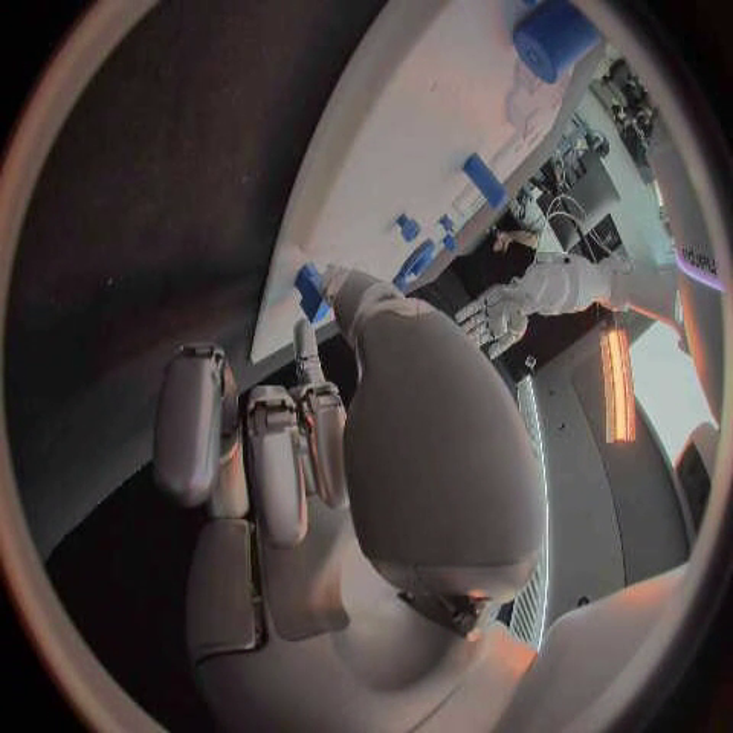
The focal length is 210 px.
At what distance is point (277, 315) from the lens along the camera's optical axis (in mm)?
132

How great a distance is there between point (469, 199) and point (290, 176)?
0.24 metres

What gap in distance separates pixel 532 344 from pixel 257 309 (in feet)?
10.49

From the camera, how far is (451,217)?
241 millimetres

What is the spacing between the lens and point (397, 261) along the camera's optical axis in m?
0.24

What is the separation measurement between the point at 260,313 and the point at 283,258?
0.04 metres

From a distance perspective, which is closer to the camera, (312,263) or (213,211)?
(213,211)

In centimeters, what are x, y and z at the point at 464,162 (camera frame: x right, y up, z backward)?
(7.5, 11.8, -11.0)

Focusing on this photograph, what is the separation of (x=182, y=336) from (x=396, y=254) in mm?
202

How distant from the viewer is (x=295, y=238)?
8.6cm

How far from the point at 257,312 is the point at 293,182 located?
0.07 metres

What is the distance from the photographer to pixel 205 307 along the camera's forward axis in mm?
79

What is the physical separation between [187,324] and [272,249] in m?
0.05

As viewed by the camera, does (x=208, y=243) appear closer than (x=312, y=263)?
Yes

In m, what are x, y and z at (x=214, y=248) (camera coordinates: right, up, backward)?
(-0.056, 0.036, -0.062)

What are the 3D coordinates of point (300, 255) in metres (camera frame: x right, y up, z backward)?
(-0.032, 0.046, -0.100)

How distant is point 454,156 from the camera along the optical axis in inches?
3.77

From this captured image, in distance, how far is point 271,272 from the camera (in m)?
0.09

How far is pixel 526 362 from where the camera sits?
7.487 ft

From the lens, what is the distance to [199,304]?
0.07 meters
